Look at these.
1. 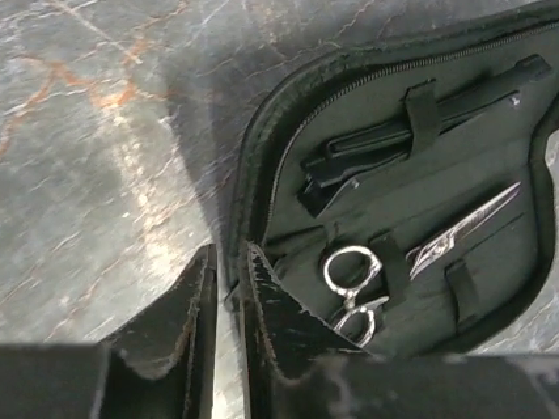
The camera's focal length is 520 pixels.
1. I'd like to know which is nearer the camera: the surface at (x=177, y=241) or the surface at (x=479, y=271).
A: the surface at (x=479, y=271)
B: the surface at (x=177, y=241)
B: the surface at (x=177, y=241)
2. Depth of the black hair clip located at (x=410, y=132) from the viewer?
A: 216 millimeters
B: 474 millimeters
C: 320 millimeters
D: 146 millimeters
A: 216 millimeters
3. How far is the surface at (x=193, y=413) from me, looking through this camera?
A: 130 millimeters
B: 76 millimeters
B: 76 millimeters
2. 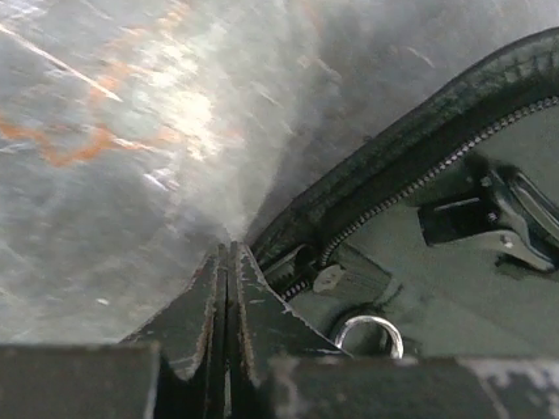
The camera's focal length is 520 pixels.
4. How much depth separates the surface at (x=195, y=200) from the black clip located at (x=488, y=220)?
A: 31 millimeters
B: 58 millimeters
A: 31 millimeters
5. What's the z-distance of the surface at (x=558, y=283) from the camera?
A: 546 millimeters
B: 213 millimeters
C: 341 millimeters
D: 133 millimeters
B: 213 millimeters
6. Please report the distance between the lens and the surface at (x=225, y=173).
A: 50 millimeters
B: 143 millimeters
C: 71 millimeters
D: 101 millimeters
B: 143 millimeters
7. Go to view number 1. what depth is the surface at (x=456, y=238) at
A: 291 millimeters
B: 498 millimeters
A: 291 millimeters
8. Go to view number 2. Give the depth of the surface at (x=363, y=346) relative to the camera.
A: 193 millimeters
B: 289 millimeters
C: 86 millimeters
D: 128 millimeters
A: 193 millimeters
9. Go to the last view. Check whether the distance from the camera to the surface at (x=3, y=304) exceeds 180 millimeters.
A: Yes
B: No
B: No
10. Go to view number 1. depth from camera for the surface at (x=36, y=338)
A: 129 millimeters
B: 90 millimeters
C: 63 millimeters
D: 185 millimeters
D: 185 millimeters
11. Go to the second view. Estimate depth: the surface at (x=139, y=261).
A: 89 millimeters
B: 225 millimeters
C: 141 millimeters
C: 141 millimeters
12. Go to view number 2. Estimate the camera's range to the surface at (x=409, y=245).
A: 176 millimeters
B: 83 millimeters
A: 176 millimeters
